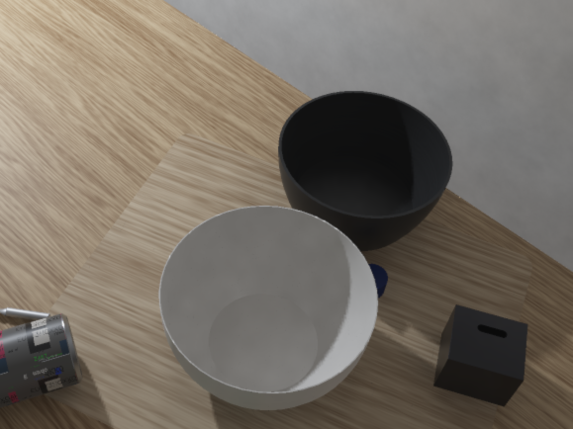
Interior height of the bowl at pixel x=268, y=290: 104 mm
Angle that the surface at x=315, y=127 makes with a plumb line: 13°
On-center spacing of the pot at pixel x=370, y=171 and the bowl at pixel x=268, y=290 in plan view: 237 mm
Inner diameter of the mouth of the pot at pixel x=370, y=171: 201 mm
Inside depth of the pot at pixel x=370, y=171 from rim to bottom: 95 mm
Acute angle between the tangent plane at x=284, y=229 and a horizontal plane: 80°
